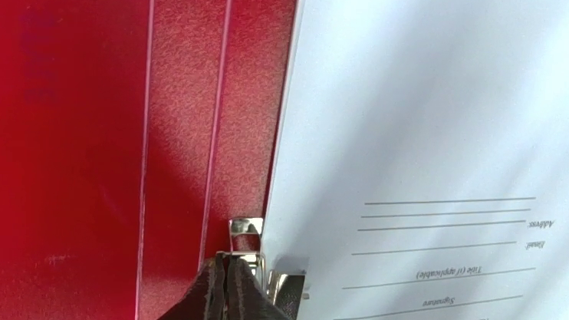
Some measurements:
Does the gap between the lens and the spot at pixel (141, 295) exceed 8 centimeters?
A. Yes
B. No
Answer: A
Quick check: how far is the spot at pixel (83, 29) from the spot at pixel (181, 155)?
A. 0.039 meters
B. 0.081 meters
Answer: A
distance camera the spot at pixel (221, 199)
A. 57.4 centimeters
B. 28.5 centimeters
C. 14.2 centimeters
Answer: C
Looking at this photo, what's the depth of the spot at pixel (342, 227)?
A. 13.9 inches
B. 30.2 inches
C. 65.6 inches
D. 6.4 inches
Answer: D
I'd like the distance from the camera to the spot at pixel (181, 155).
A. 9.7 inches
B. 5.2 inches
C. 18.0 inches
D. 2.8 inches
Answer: B
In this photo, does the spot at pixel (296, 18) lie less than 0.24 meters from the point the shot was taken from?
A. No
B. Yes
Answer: B
